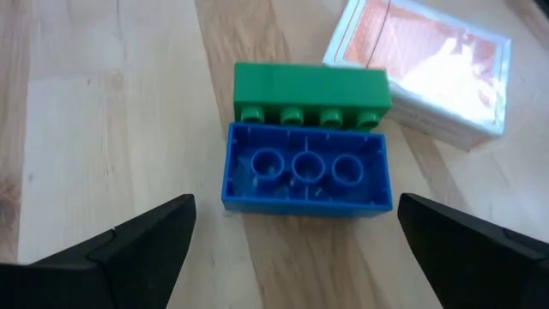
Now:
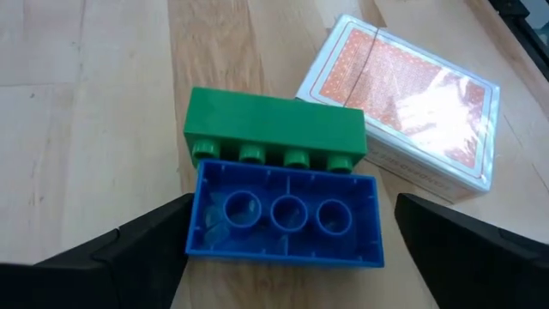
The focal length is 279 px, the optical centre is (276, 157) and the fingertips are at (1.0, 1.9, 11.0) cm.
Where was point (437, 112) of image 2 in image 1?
[450, 68]
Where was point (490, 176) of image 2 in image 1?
[503, 122]
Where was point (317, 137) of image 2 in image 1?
[348, 97]
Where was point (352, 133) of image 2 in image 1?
[377, 91]
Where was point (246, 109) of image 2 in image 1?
[284, 78]
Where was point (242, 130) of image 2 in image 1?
[282, 95]
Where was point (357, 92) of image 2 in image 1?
[376, 54]
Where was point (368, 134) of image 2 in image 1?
[390, 90]
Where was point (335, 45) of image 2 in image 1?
[353, 13]
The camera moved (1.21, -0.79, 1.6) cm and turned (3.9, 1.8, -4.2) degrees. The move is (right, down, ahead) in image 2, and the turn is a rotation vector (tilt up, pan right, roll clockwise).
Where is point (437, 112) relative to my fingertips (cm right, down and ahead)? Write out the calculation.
Same point in image 1: (450, 68)
Lens distortion: small
Corrected for the turn = (450, 68) rotated by (-3.9, -1.8, 4.2) degrees = (440, 102)
Parallax in y = 102 - 112 = -10 px
Pixels from centre = 102 - 157 = -55 px
Depth = (focal length · move down - pixels from centre · move ahead) / parallax = (279 · (-0.79) - (-55) · 1.6) / (-10) = (-220.41 - (-88)) / (-10) = -132.41 / (-10) = 13.2 cm
Right of the camera = (x - centre x) · depth / focal length = (437 - 276) · 13.2 / 279 = 7.6 cm
Down from the camera = (y - centre y) · depth / focal length = (112 - 157) · 13.2 / 279 = -2.1 cm
Offset = (right, down, depth) - fingertips = (7.6, -2.1, 13.2) - (1.0, 1.9, 11.0) = (6.6, -4.0, 2.2) cm
Between the fingers? no
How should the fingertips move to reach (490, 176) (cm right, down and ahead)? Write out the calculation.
Same point in image 1: (503, 122)
Lens distortion: small
Corrected for the turn = (503, 122) rotated by (-3.9, -1.8, 4.2) degrees = (489, 158)
Parallax in y = 158 - 176 = -18 px
Pixels from centre = 158 - 157 = 1 px
Depth = (focal length · move down - pixels from centre · move ahead) / parallax = (279 · (-0.79) - 1 · 1.6) / (-18) = (-220.41 - 1.6) / (-18) = -222.01 / (-18) = 12.3 cm
Right of the camera ≈ 9.6 cm
Down from the camera ≈ 0.9 cm
Offset = (right, down, depth) - fingertips = (9.6, 0.9, 12.3) - (1.0, 1.9, 11.0) = (8.6, -1.0, 1.3) cm
Between the fingers? no
